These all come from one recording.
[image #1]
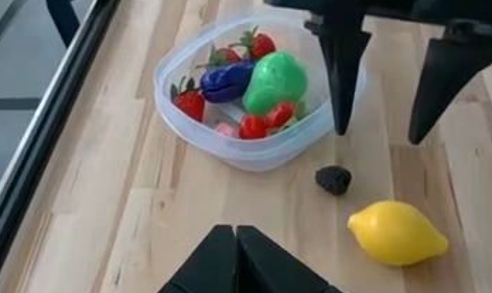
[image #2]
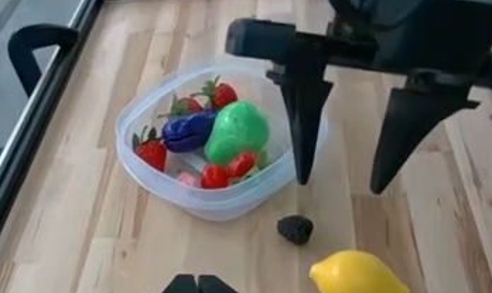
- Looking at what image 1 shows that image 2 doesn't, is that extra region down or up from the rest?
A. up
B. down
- B
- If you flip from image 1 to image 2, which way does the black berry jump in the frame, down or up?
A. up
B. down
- B
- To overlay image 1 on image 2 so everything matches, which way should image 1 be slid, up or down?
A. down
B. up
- A
